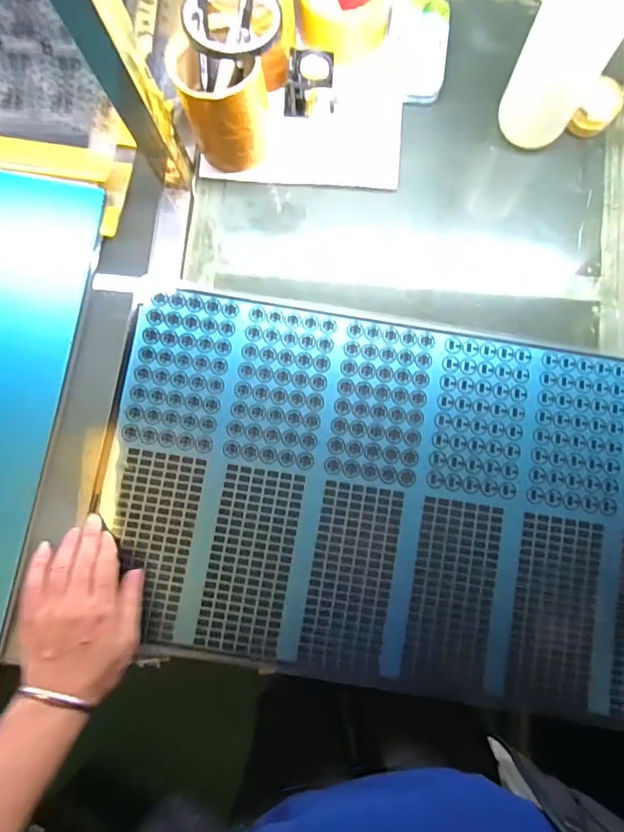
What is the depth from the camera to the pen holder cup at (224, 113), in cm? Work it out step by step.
Edges: (179, 31), (237, 173)
Real size parallel to the image plane ≈ 14.9 cm
Apparent size = √((237 − 179)² + (173 − 31)²) = 153 px
Focal length ≈ 470 px
Depth = focal length × real size / apparent size = 470 × 14.9 / 153 = 45.8 cm
